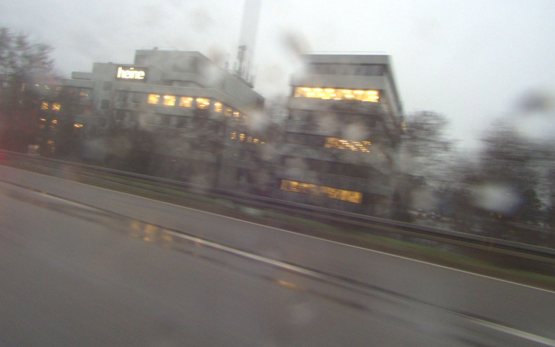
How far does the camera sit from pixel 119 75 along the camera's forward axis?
6686 centimetres

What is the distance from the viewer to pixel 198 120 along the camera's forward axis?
41.4 meters

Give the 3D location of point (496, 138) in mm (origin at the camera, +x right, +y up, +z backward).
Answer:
(7436, 1138, -11995)

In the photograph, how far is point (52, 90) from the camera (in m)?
26.1

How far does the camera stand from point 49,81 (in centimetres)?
2695

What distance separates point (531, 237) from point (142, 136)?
136ft

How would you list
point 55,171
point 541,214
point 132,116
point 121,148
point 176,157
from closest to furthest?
point 541,214 → point 55,171 → point 176,157 → point 121,148 → point 132,116

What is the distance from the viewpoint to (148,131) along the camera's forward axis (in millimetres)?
44513

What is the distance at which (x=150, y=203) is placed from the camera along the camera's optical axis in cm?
1166

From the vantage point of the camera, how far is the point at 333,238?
954 cm

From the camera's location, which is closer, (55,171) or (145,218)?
(145,218)

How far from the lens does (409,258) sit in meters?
8.31

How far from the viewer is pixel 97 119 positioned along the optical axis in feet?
164

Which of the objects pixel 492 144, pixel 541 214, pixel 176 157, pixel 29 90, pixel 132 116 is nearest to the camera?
pixel 541 214

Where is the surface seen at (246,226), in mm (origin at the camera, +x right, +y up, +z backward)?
(-873, -1434, -9847)

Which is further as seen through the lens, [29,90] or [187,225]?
[29,90]

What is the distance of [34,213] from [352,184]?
1106 centimetres

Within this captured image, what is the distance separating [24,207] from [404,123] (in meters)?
26.6

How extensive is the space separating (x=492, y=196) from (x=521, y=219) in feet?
4.01

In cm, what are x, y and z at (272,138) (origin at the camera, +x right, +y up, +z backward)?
(-52, 323, -3390)

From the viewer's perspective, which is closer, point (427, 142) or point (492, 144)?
point (492, 144)

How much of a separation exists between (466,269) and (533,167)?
6.78 m

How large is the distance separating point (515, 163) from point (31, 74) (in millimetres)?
29640
